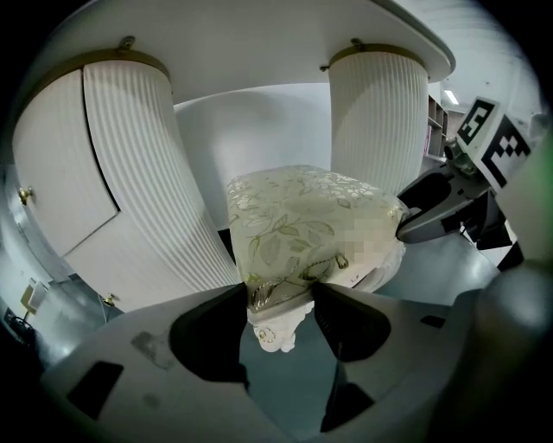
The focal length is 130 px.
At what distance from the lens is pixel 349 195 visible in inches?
5.25

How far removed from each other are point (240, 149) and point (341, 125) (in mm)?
417

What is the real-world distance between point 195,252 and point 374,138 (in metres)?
0.47

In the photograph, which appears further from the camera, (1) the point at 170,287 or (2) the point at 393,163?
(2) the point at 393,163

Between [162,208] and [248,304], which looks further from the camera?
[162,208]

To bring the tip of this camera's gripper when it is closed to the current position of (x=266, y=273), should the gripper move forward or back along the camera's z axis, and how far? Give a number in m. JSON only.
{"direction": "back", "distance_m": 0.020}

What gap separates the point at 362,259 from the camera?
10.4 centimetres

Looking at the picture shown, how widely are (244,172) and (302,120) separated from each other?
1.202ft

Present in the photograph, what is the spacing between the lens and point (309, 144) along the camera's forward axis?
0.59 meters

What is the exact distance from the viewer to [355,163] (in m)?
0.28

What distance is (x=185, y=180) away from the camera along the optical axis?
0.24 metres

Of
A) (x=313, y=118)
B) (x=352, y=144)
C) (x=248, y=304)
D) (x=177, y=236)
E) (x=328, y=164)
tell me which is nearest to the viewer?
(x=248, y=304)

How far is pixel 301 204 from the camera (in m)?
0.13

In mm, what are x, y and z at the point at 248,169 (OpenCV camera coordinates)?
(-141, -238, 577)

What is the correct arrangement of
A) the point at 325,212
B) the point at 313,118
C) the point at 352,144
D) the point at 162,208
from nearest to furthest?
the point at 325,212
the point at 162,208
the point at 352,144
the point at 313,118

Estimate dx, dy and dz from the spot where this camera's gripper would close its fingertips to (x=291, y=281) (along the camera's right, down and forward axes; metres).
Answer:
(0.001, -0.009, -0.021)

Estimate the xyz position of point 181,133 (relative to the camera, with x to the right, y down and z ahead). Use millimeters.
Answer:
(-400, -358, 406)

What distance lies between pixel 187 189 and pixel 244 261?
247 mm

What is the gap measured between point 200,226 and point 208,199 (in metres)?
0.37

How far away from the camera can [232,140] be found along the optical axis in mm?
488

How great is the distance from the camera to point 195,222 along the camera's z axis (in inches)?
10.50

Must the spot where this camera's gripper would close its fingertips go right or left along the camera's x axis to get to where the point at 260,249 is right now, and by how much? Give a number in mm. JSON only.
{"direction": "left", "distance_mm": 23}

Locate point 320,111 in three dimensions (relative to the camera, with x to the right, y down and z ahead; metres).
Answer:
(0.198, -0.522, 0.502)

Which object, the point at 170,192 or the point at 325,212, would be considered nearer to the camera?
the point at 325,212

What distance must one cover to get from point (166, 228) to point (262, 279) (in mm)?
214

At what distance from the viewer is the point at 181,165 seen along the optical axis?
0.754 ft

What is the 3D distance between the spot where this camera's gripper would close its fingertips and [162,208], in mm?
231
